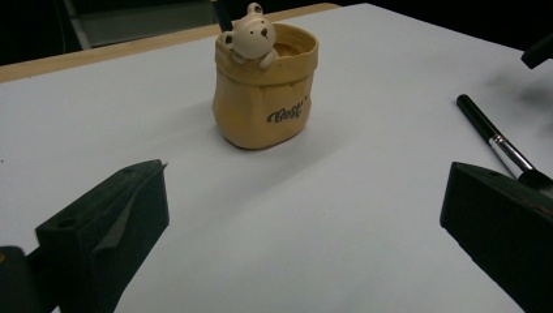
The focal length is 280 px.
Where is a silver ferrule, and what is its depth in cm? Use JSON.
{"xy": [517, 164], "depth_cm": 22.4}
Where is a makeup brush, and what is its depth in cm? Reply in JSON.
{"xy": [531, 178], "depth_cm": 21.1}
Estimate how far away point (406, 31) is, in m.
0.476
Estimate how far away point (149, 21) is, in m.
1.507
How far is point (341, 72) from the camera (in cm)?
35.1
